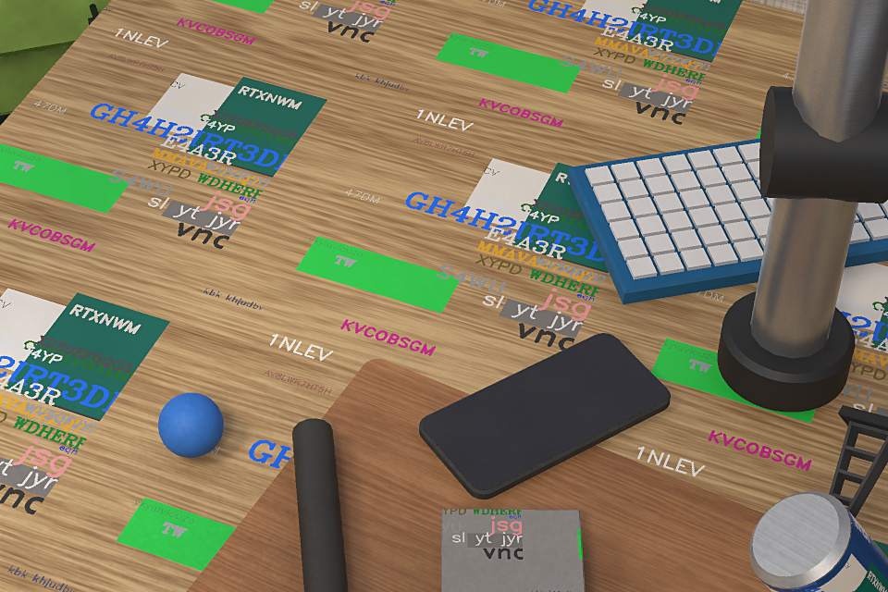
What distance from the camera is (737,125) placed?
1.43 m

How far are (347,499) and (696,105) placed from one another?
45.2cm

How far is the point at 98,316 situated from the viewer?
1281 mm

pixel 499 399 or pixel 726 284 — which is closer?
pixel 499 399

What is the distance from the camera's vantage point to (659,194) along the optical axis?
53.33 inches

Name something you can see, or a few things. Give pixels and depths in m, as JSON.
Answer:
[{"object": "ball", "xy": [191, 425], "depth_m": 1.169}]

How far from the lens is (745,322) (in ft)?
4.07

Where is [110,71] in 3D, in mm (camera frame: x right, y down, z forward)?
(-250, -168, 1464)

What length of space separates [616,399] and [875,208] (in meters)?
0.26

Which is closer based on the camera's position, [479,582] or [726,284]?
[479,582]

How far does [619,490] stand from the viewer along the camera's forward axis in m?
1.18

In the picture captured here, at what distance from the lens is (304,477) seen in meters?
1.16

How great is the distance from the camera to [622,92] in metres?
1.46

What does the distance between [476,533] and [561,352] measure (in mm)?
174

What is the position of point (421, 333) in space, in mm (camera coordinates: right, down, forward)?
(-15, 24, 1276)

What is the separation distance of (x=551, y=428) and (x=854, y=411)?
234mm

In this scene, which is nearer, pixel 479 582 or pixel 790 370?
pixel 479 582

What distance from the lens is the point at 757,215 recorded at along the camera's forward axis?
1.34 m
